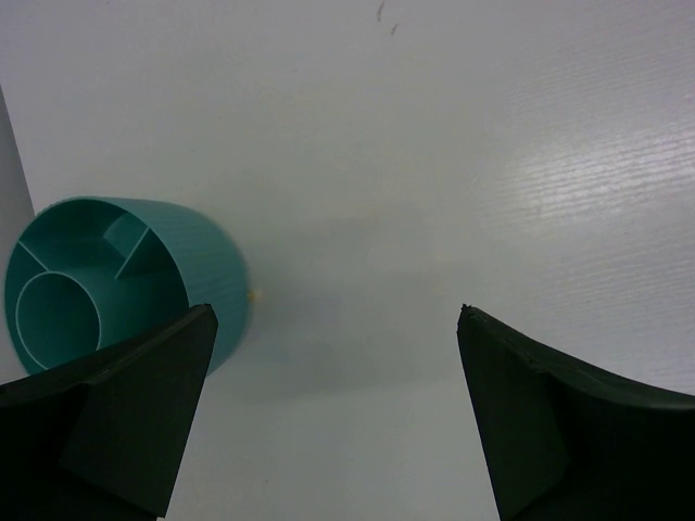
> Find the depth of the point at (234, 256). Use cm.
32.8 cm
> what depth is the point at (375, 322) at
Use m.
0.319 m
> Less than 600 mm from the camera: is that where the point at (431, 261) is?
yes
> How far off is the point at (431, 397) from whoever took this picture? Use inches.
12.4 in
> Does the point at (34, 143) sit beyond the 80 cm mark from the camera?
no
